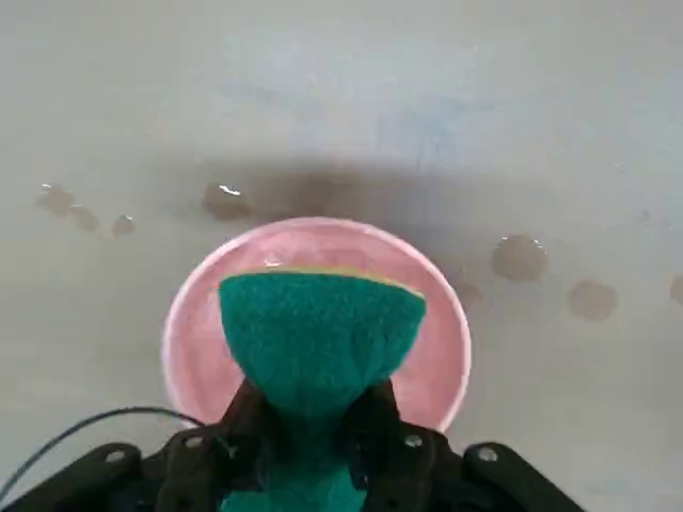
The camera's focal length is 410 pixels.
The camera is 0.216 metres above the table.
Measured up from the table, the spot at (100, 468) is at 0.142 metres.
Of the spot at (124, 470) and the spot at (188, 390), the spot at (188, 390) is lower.
